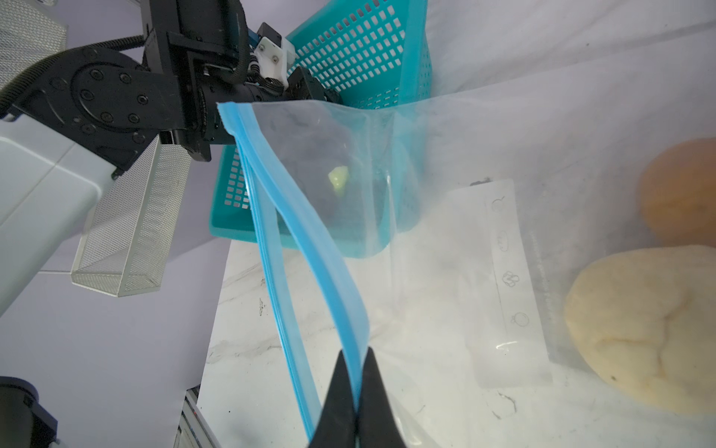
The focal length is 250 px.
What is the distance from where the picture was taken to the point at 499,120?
0.798 ft

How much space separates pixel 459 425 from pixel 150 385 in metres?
0.626

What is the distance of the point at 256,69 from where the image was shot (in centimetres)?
28.3

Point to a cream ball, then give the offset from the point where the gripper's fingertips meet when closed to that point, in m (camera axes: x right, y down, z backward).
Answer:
[639,329], offset (0.185, 0.018, -0.067)

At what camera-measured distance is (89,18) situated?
0.429m

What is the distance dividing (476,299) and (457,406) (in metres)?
0.089

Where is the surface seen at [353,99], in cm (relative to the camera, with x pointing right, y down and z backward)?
(0.0, -16.9, -38.9)

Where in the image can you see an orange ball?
(682, 194)

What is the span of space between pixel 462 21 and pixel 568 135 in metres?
0.178

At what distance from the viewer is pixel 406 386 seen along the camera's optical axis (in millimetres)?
254

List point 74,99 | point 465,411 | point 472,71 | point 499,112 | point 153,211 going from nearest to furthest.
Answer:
1. point 74,99
2. point 465,411
3. point 499,112
4. point 472,71
5. point 153,211

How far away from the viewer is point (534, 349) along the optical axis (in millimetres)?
195

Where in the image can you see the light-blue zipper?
[310, 240]

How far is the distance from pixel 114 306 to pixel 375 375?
24.38 inches

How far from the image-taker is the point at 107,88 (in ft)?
0.527

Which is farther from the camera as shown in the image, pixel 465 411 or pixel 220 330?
pixel 220 330

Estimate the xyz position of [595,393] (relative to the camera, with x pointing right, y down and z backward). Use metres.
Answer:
(0.165, 0.112, -0.170)

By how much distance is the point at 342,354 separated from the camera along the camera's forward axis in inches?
3.46

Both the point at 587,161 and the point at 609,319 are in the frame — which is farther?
the point at 587,161

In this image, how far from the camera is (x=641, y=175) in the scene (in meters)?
0.176
